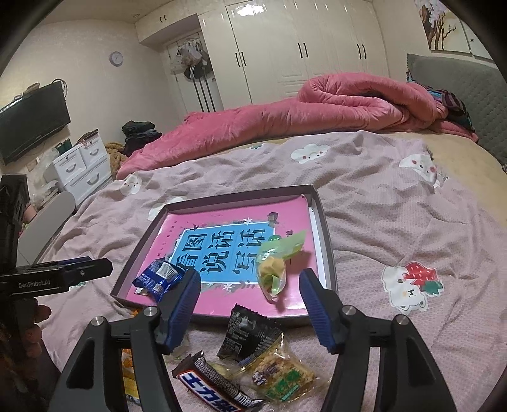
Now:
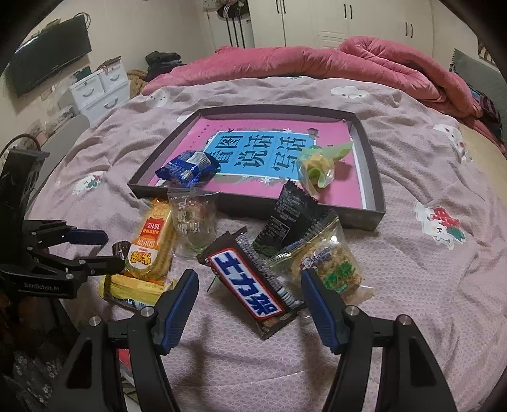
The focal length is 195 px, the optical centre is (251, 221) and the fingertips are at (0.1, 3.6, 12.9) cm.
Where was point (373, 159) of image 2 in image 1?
[329, 242]
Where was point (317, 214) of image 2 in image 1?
[266, 328]
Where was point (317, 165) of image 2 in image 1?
[269, 271]
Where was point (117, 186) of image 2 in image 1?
[102, 292]
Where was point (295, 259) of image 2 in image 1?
[249, 371]
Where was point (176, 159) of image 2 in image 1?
[147, 270]
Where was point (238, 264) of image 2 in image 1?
[199, 381]
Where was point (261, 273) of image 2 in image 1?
[218, 386]
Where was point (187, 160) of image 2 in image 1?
[157, 272]
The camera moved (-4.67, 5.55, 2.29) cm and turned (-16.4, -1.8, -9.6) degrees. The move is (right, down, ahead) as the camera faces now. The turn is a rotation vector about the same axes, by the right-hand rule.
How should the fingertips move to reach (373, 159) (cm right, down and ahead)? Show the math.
Same point in image 1: (329, 242)
Lens distortion: too large to triangulate
Estimated depth ≈ 18.9 cm
Right of the camera ≈ 14.5 cm
Down from the camera ≈ -7.4 cm
Offset = (right, down, depth) - fingertips = (14.5, -7.4, 18.9) - (0.1, 3.6, 12.9) = (14.4, -11.0, 6.0) cm
Would closing now pinch that exact spot? no
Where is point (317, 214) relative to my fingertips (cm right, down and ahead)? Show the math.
Same point in image 1: (266, 328)
Lens distortion: large, but it mostly cancels out here
With the camera's turn undone = (266, 328) rotated by (16.4, 1.8, 9.6) degrees = (258, 265)
Parallax in x = 258 - 317 = -59 px
Pixels from centre = 258 - 251 = 7 px
Depth = (focal length × move right - pixels from centre × move ahead) / parallax = (195 × (-4.67) - 7 × 2.29) / (-59) = (-910.65 - 16.03) / (-59) = -926.68 / (-59) = 15.7 cm
Right of the camera ≈ 5.5 cm
Down from the camera ≈ -0.6 cm
Offset = (right, down, depth) - fingertips = (5.5, -0.6, 15.7) - (0.1, 3.6, 12.9) = (5.4, -4.2, 2.8) cm
Would closing now pinch that exact spot? no
